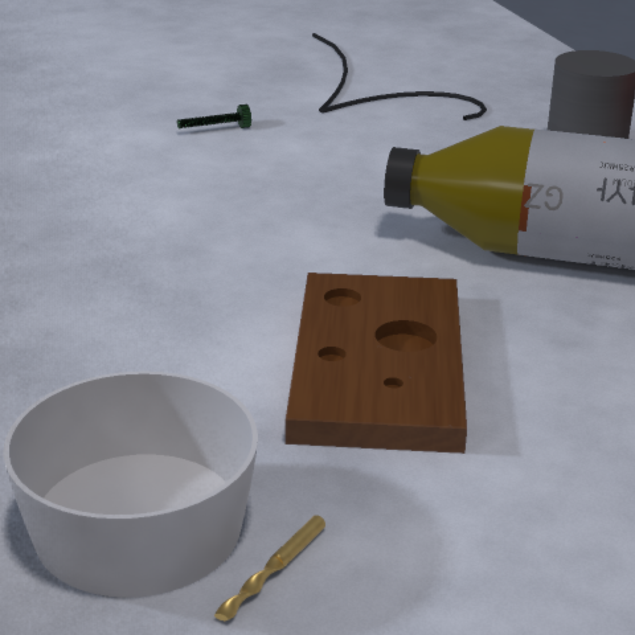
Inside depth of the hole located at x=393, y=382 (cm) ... 0.3 cm
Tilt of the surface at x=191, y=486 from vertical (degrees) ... 90°
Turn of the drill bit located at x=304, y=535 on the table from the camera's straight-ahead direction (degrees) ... 32°
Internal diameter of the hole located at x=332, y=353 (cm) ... 1.2 cm
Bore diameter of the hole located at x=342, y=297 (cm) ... 1.7 cm
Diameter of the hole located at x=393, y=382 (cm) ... 0.8 cm
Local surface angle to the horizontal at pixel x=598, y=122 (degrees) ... 90°
